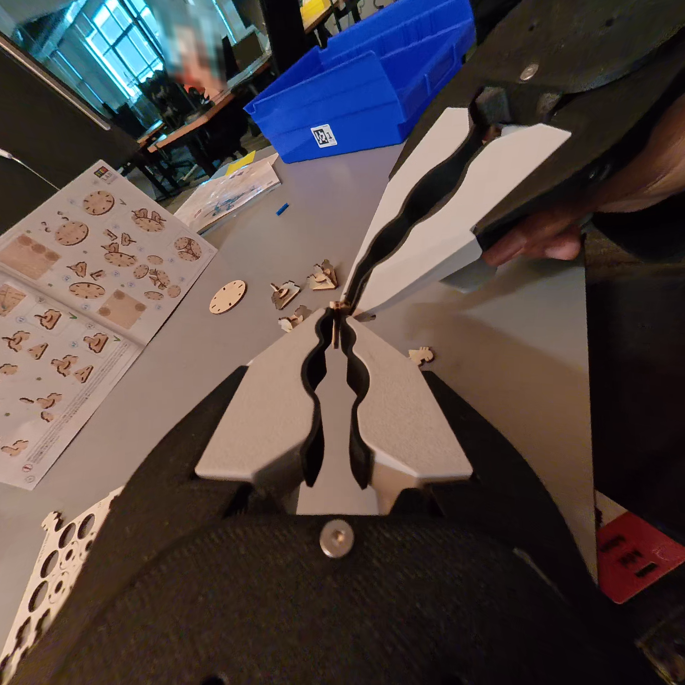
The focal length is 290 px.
the depth at the point at <84, 30>?
=> 189.6 inches, roughly.
depth from camera for the point at <290, 416>
=> The point at <290, 416> sits about 3.1 inches away.
quick check: the point at <656, 392> or the point at <521, 245> closer to cam?
=> The point at <521, 245> is in front.
